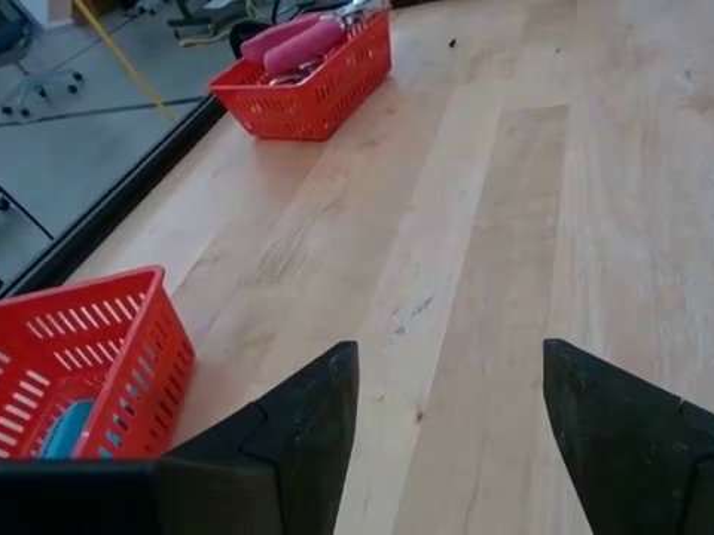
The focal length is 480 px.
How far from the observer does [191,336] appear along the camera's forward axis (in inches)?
11.21

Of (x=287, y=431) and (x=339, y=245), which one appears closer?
(x=287, y=431)

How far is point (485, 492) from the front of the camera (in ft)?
0.562

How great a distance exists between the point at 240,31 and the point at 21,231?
7.996 feet

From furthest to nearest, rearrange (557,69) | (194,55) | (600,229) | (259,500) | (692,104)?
(194,55)
(557,69)
(692,104)
(600,229)
(259,500)

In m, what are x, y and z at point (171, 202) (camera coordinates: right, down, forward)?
(-0.151, -0.053, 0.412)

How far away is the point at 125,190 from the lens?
1.400ft

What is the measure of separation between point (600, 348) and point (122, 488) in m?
0.199

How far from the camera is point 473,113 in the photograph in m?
0.363

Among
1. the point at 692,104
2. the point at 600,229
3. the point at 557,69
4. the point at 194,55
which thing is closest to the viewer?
the point at 600,229

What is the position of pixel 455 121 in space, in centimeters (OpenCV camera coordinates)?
(7.6, -11.2, 36.3)

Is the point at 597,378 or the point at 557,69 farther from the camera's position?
the point at 557,69

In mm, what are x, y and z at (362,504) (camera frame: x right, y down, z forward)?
(2, 91, 184)

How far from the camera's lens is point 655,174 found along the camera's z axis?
25.7cm

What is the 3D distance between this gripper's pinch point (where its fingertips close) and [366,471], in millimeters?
106

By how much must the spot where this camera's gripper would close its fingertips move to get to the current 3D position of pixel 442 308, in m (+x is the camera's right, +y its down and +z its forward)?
(0.023, 0.000, 0.131)

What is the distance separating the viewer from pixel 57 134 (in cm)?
339.7

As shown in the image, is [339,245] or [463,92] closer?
[339,245]

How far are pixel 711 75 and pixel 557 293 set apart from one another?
0.220m

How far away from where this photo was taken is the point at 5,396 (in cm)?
26.2

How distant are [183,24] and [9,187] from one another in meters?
1.818

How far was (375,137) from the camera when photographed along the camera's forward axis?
1.258 feet

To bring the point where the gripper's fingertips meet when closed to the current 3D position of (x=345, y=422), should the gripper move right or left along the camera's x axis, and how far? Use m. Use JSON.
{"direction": "left", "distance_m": 0.023}

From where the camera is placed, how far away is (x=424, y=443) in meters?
0.192

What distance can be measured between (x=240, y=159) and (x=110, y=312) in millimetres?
209

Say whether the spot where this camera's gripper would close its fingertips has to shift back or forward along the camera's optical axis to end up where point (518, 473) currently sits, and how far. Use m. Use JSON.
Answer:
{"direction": "forward", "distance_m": 0.064}

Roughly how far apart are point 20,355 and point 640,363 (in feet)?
1.010
